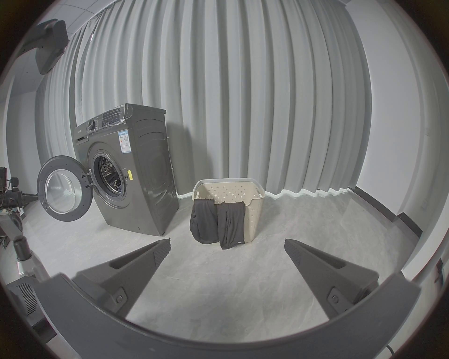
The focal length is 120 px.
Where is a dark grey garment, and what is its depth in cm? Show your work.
Location: (231, 213)
Endpoints: (218, 226), (243, 225)
Apparent size = sqrt((243 - 218)^2 + (226 - 225)^2) = 25 px
True size ≈ 12.6 cm
Depth = focal length * true size / apparent size = 120 * 12.6 / 25 = 60.5 cm
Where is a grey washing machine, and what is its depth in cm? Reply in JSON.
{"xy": [122, 167], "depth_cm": 54.0}
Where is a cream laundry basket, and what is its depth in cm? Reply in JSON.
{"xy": [225, 190], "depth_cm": 82.1}
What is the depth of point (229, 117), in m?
0.98
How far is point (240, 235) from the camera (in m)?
0.60
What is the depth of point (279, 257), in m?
0.60
